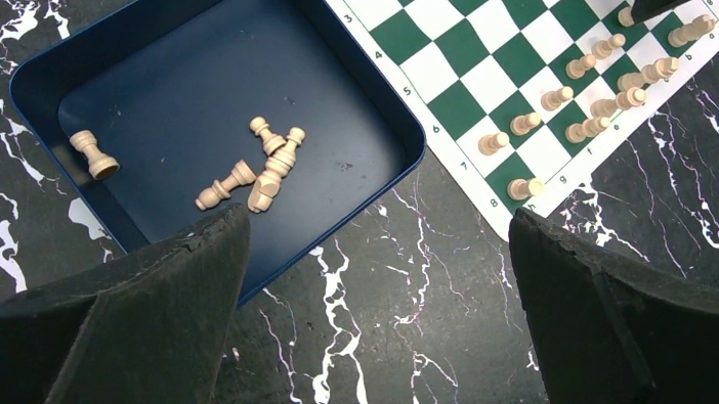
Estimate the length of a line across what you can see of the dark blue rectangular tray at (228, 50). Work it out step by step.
Actual span ≈ 19.3 cm
Opposite edges: (132, 3), (315, 246)
Apparent span = sqrt((315 - 132)^2 + (246 - 3)^2) = 304 px
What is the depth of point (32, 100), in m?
0.259
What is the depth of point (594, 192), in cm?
37.0
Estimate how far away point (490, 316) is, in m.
0.336
